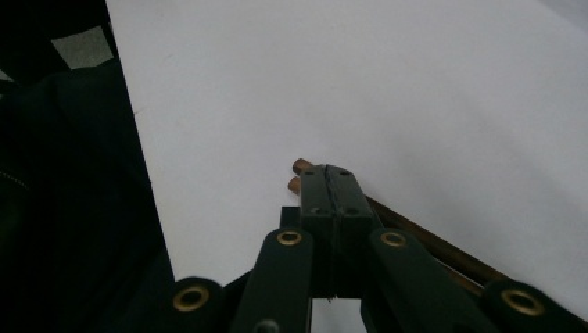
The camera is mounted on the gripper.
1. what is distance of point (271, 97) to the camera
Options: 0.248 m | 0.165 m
0.165 m
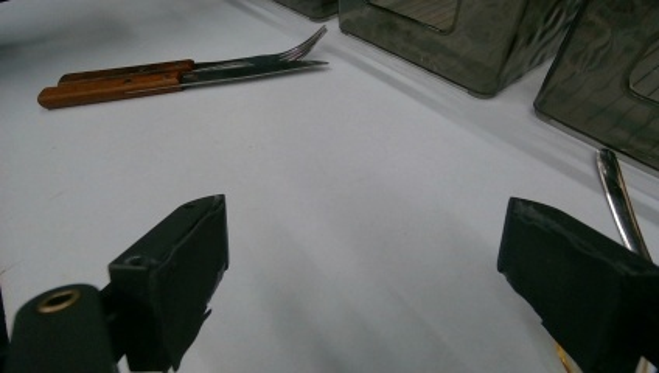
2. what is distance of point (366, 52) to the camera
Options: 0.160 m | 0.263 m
0.263 m
